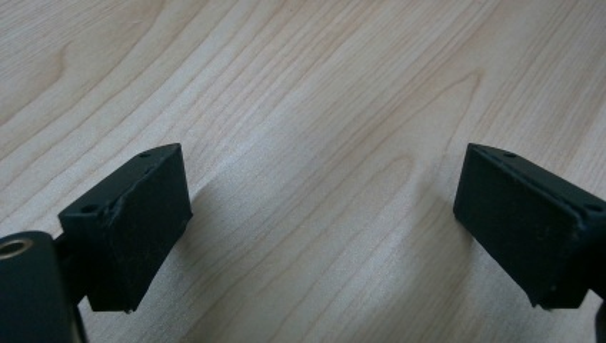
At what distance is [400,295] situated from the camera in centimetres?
9.1

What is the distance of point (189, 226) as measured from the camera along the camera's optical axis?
3.90 inches

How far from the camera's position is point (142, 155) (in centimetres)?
8.2

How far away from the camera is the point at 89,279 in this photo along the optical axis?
6.1 centimetres

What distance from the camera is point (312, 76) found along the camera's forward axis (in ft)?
0.399

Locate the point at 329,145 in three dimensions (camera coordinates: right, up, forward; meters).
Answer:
(0.010, 0.009, 0.110)

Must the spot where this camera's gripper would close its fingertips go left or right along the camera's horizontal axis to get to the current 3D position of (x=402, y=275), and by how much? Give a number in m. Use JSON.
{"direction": "right", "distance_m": 0.020}

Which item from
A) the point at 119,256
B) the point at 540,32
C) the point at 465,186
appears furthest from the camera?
the point at 540,32

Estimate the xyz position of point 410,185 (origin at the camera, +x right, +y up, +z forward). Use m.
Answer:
(0.037, -0.005, 0.105)

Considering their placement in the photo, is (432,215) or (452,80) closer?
(432,215)

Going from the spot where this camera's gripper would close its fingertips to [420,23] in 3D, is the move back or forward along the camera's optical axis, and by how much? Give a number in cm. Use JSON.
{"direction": "forward", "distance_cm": 2.1}

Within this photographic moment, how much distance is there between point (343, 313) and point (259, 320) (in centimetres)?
2.4

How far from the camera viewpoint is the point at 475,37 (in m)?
0.131

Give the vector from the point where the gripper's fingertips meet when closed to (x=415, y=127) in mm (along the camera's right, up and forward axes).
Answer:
(31, 22, 1)

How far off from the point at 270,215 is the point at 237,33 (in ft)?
0.261

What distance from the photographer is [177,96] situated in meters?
0.118

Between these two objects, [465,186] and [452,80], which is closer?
[465,186]

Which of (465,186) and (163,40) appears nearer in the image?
(465,186)

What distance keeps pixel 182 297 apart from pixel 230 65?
87 mm

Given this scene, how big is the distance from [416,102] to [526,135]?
0.041 meters

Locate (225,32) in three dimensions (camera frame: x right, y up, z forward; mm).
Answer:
(-32, 59, 130)

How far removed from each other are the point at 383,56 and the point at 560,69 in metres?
0.072

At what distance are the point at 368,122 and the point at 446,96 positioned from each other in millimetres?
34

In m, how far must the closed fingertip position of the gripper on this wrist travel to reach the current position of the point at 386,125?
0.031

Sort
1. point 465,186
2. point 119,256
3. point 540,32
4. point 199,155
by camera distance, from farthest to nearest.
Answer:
point 540,32 > point 199,155 > point 465,186 > point 119,256

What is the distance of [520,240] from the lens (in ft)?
0.230

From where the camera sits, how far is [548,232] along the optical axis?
6.3cm
